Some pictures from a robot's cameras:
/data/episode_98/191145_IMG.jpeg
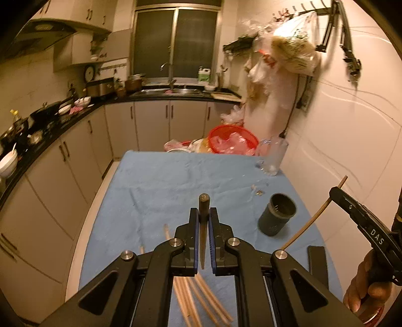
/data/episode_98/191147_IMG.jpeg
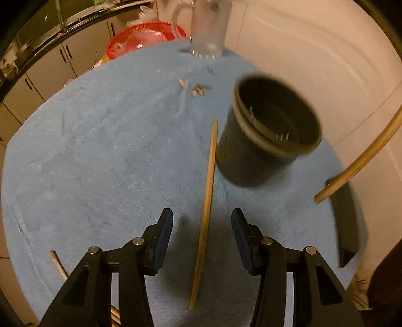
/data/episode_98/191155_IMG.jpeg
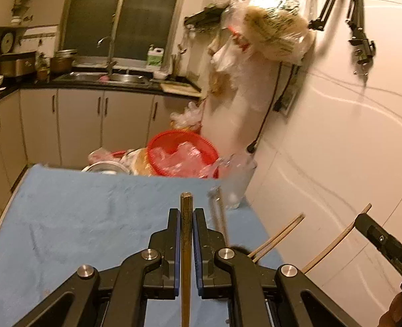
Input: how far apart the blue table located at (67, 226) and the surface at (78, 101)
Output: 45.9 inches
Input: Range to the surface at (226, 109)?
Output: 41.7 inches
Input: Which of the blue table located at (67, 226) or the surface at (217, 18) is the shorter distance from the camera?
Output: The blue table located at (67, 226)
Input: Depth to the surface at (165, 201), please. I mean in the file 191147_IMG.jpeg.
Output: 6.3 inches
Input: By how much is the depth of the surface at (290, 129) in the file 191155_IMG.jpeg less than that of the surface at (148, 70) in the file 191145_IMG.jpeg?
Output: 38.2 inches
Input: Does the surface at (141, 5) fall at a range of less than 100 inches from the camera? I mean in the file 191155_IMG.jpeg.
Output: Yes
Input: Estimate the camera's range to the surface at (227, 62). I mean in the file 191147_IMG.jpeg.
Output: 10.7 inches
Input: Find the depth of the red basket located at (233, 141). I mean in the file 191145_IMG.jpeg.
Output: 34.0 inches
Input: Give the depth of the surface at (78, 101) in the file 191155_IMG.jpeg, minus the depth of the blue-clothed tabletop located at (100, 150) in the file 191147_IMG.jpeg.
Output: 40.8 inches
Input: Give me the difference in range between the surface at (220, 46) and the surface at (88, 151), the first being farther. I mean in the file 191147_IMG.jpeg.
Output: 3.5 inches
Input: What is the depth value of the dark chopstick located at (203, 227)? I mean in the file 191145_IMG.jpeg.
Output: 4.5 inches
